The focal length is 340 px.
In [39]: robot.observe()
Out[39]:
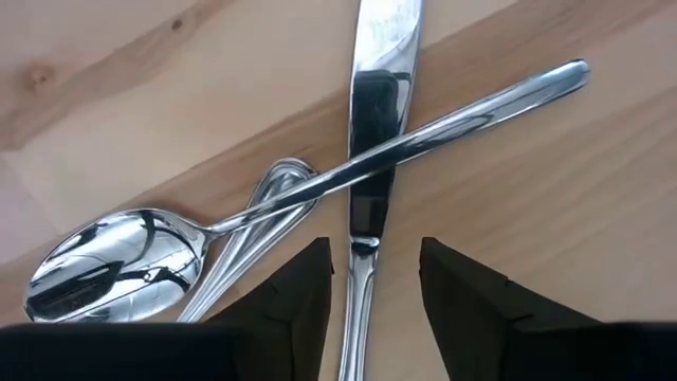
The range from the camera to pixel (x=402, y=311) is 138 millimetres.
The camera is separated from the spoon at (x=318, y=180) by 123 millimetres.
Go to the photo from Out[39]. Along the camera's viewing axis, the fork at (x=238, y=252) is 128 millimetres out.
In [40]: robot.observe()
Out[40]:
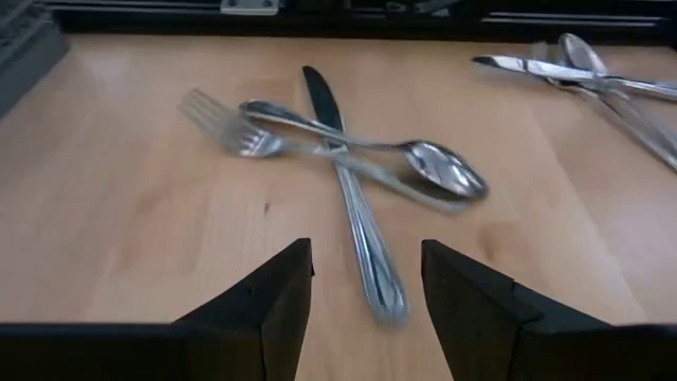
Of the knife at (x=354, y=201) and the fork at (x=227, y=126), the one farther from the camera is the fork.
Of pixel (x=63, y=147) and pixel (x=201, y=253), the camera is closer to pixel (x=201, y=253).
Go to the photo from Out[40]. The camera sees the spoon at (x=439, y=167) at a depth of 221 millimetres.
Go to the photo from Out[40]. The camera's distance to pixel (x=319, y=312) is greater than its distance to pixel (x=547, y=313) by 108 millimetres.
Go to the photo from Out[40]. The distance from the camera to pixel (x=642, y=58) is 314 millimetres.
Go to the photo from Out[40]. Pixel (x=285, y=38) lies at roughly 310 millimetres from the camera.
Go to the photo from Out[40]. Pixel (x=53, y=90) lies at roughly 258 millimetres from the camera.
